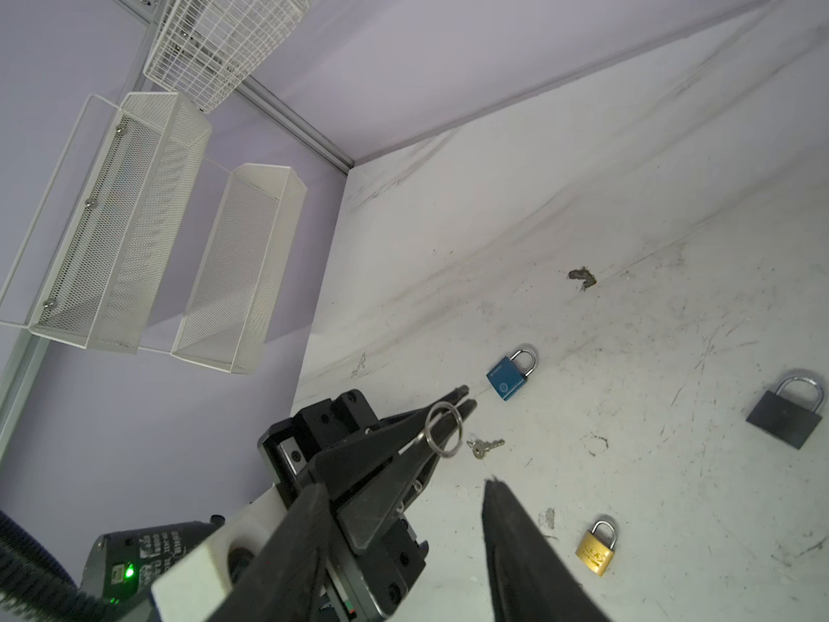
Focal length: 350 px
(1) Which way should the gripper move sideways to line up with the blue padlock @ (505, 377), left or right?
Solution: right
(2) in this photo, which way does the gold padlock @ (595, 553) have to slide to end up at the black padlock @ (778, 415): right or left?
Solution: right
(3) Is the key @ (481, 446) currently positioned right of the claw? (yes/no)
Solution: yes
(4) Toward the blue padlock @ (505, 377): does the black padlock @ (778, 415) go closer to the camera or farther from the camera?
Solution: farther
